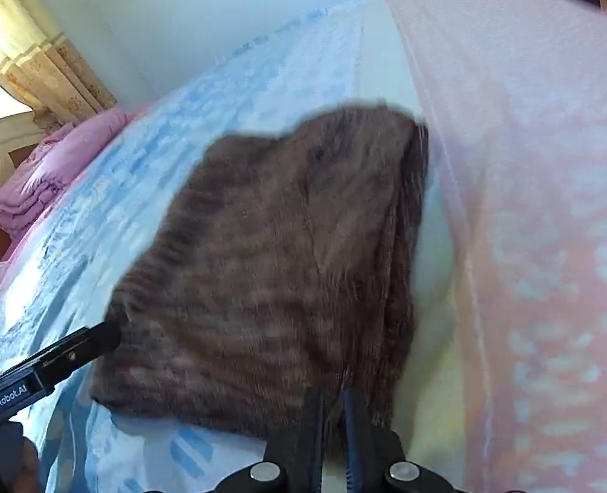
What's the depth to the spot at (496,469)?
10.0 centimeters
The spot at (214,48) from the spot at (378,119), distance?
224.7 centimeters
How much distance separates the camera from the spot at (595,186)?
15.5 centimeters
